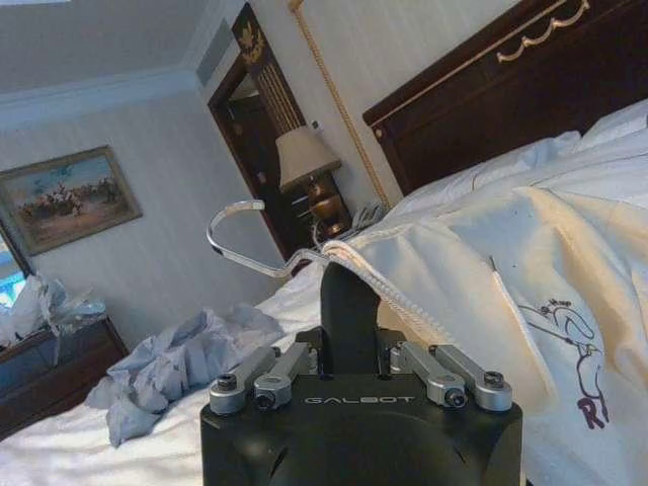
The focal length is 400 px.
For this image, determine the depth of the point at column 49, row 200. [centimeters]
286.4cm.
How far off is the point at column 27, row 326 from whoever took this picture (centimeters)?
238.4cm.
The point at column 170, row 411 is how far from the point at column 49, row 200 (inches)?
110.3in.
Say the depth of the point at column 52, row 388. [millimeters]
2308mm.
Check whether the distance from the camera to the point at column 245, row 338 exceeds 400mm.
Yes.
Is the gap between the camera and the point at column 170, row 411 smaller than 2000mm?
Yes.
